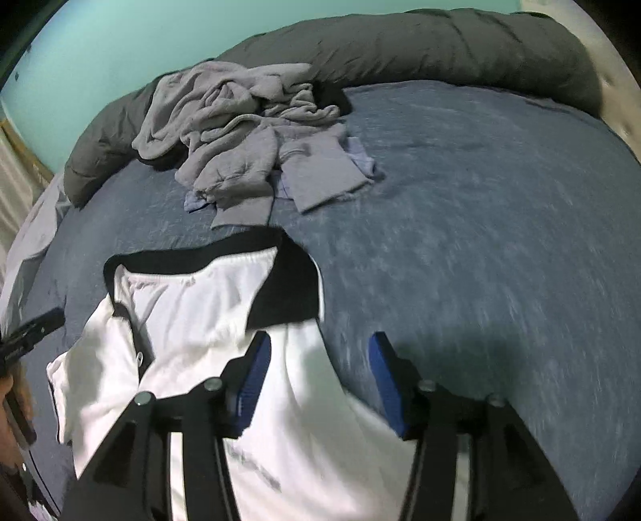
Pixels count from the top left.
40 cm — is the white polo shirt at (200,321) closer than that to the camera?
Yes
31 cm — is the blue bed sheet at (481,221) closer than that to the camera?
Yes
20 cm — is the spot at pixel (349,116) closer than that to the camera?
No
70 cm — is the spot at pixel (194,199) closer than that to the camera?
Yes
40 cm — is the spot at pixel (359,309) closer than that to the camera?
Yes
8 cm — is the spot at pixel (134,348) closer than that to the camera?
No
